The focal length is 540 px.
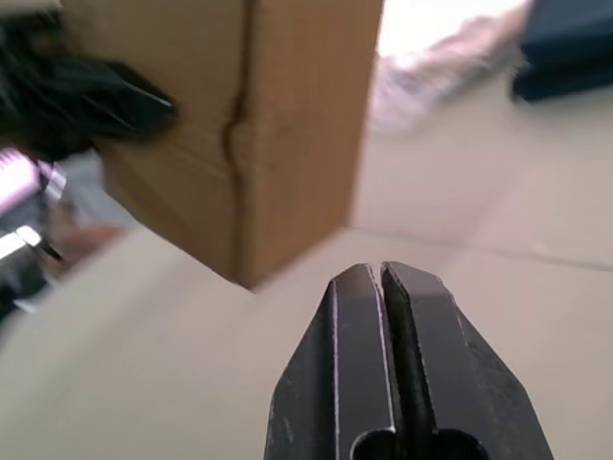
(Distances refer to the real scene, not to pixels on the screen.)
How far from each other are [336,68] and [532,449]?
0.148 metres

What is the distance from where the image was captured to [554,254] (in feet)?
1.052

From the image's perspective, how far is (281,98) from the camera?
0.169 meters

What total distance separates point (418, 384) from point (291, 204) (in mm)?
136

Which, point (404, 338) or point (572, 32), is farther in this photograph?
point (572, 32)

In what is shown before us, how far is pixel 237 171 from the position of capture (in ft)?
0.581

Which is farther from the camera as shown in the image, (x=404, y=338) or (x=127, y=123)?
(x=127, y=123)

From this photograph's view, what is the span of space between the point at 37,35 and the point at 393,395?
22.0 centimetres

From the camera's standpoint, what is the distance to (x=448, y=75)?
59.5cm

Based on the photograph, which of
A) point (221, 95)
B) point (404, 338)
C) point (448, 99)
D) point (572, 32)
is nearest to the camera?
point (404, 338)

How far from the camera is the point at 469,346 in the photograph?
0.228 ft

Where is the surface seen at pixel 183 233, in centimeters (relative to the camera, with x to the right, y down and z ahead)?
(-4.7, 0.1, 21.2)

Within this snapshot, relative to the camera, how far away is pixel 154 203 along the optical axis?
218mm

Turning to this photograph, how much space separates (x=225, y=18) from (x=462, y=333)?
0.119 metres

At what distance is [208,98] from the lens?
0.171 m

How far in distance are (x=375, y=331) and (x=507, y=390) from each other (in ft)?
0.060

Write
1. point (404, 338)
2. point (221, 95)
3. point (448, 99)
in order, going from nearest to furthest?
point (404, 338), point (221, 95), point (448, 99)

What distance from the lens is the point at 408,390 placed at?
65 mm

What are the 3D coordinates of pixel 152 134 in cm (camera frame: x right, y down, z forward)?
(-5.5, -3.4, 19.9)

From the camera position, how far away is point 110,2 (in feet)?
0.620

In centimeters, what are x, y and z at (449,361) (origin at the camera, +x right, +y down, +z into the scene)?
(1.8, 1.6, 6.6)

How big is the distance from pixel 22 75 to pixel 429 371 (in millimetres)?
214
